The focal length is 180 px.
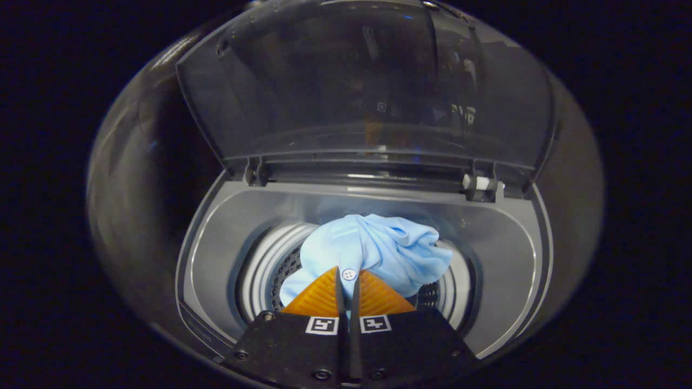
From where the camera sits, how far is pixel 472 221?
123 millimetres

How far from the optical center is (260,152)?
16.1cm

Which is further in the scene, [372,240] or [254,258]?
[254,258]

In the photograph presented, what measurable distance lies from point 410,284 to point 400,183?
95 millimetres

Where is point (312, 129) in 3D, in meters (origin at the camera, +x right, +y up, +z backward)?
(-0.031, 0.068, -0.132)

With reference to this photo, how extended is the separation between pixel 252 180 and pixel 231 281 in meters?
0.139

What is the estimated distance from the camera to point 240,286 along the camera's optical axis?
161mm

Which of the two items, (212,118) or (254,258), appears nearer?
(212,118)

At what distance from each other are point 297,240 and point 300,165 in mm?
102

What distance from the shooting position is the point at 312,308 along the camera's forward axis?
0.081 m

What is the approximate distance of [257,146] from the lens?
15.6 centimetres

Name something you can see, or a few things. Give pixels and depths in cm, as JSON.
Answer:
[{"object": "small white button", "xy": [348, 274], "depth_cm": 12.4}, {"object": "drum", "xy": [265, 270], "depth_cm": 17.9}, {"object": "washing machine lid", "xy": [368, 86], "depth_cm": 9.2}, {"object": "light blue garment", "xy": [379, 248], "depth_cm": 13.9}]

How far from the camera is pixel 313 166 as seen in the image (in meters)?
0.154

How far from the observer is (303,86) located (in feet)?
0.319

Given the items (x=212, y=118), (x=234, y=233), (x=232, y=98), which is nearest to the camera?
(x=232, y=98)

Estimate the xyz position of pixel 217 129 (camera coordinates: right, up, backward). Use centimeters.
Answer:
(-14.9, 9.3, -13.9)

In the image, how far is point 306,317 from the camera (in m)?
0.064

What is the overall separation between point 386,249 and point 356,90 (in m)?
0.139
